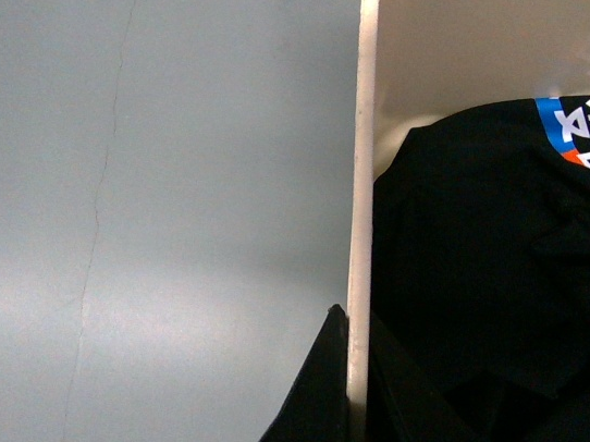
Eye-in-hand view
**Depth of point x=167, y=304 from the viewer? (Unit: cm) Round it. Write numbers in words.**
Thirty-three centimetres.

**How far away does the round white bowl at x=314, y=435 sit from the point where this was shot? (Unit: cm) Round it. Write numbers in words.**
Not visible.

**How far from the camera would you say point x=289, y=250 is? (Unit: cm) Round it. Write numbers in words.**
Thirty-two centimetres.

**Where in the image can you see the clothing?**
x=478, y=277

